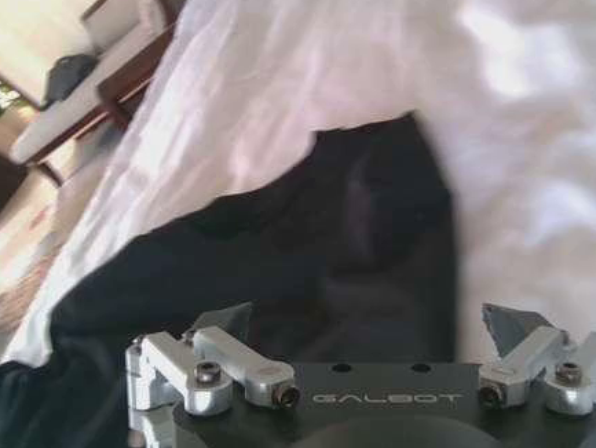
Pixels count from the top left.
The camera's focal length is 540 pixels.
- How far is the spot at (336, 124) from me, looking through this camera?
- 19.3in
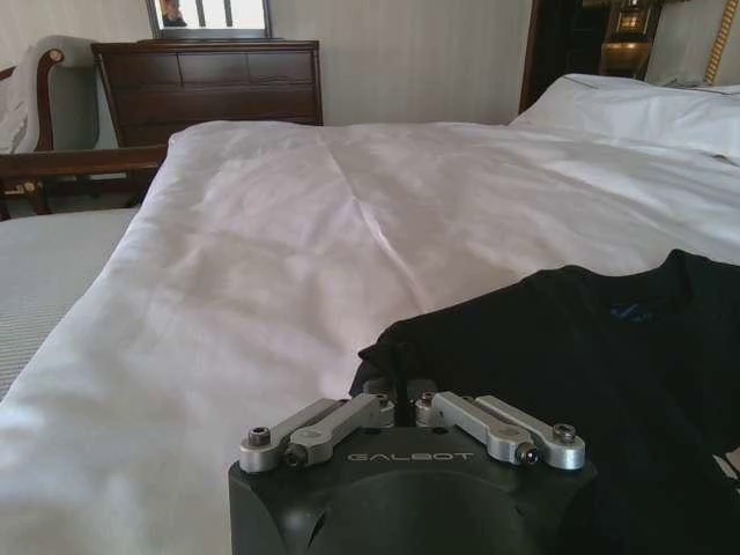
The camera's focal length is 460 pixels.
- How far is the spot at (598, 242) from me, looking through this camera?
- 19.1in
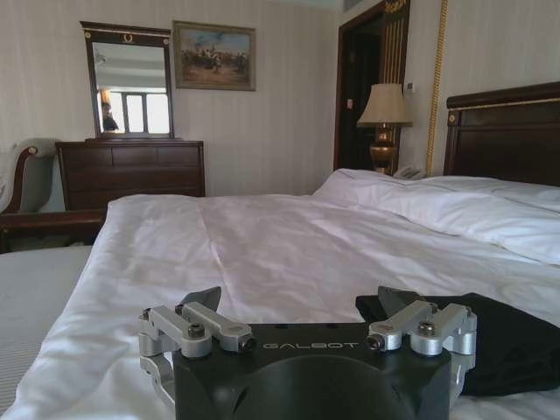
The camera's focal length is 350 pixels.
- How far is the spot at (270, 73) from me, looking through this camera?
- 143.0in
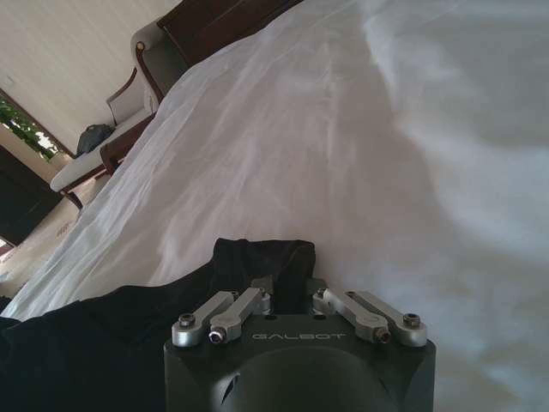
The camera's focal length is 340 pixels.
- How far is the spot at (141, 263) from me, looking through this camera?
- 14.7in
